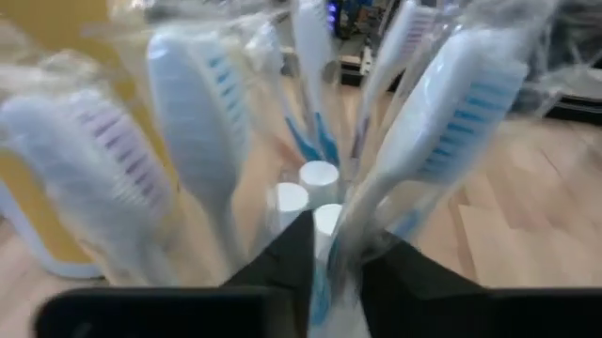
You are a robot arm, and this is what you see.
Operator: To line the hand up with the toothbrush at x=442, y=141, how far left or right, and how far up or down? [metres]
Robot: 0.021 metres to the right; 0.038 metres up
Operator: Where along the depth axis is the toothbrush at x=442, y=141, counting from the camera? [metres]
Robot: ~0.068 metres
